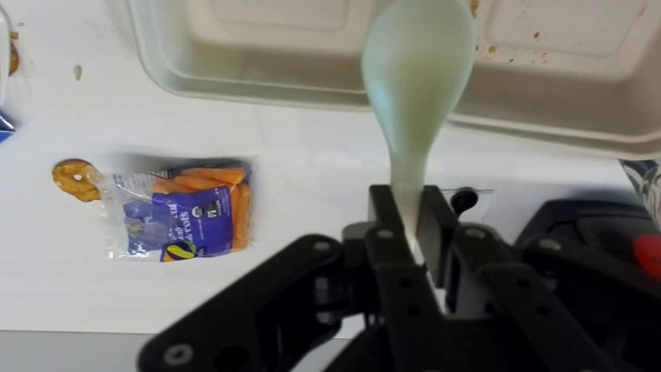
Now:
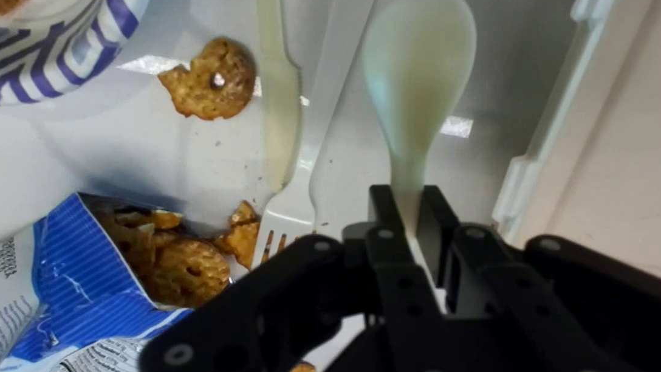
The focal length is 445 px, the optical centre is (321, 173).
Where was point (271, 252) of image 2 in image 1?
out of view
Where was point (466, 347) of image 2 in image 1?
on the gripper
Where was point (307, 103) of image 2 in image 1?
out of view
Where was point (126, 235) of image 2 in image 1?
out of view
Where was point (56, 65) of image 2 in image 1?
out of view
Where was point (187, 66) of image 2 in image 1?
out of view
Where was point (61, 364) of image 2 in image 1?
out of view
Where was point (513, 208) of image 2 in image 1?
out of view
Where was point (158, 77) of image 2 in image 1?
out of view
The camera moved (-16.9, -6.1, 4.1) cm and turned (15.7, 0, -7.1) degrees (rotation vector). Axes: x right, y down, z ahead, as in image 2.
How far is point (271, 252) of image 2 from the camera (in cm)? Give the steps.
Same point in image 1: out of view, so can't triangulate
Estimated depth: about 23.1 cm
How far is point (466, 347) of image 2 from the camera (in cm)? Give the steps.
Same point in image 1: it moves with the camera, so can't triangulate
Estimated depth: about 8.6 cm
